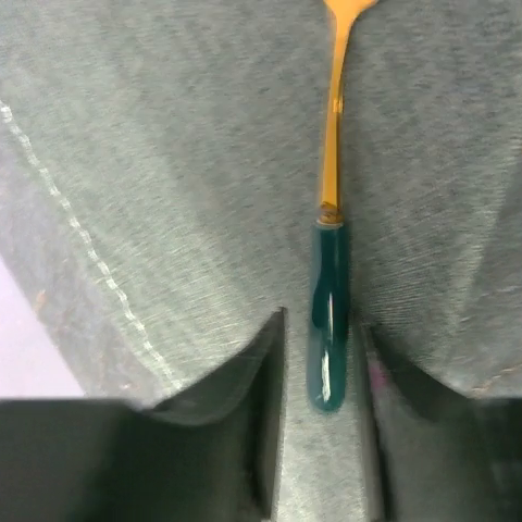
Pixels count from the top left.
(1) How far is it from the fingertips to the slim teal handle? Report lengths in millimetres. No need to be exact. Spell it out.
Solution: four millimetres
